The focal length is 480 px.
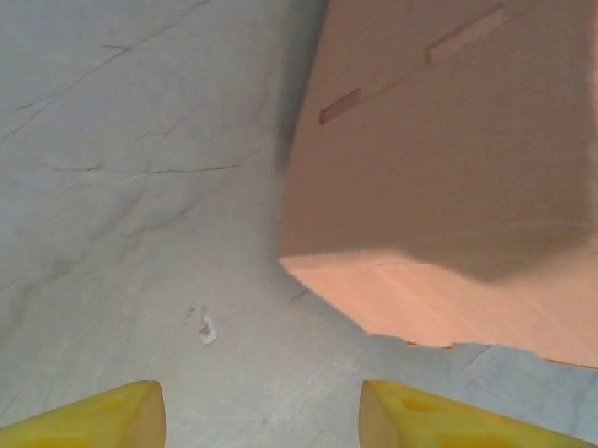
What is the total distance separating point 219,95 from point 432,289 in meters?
0.10

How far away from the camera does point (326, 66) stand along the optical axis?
157mm

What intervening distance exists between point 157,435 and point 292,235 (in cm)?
7.0

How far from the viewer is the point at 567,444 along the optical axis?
0.07 m

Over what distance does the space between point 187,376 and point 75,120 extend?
0.08m

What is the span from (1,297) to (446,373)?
160mm

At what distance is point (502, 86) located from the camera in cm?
9.0

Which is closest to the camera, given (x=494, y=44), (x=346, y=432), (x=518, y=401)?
(x=494, y=44)

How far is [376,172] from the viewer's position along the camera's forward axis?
4.56 inches

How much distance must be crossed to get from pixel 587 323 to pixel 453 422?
3.4 cm

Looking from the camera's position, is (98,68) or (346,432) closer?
(98,68)

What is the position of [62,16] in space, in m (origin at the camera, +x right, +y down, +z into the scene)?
(-0.071, -0.063, 0.139)

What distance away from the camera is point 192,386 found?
14.6 cm

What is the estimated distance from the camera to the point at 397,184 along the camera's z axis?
0.11m

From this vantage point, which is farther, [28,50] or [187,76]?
[187,76]

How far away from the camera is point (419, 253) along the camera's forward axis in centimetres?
9.8

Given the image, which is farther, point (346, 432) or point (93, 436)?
point (346, 432)

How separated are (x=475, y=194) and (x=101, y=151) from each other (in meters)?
0.11

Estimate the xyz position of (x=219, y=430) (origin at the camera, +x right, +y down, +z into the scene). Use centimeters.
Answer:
(-2.5, 6.5, 14.9)

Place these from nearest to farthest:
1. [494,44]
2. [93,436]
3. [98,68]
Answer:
1. [93,436]
2. [494,44]
3. [98,68]

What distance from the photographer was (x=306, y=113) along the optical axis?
15.9 cm

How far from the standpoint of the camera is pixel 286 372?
0.16 m

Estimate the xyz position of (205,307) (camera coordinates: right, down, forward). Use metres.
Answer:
(-0.030, 0.026, 0.151)
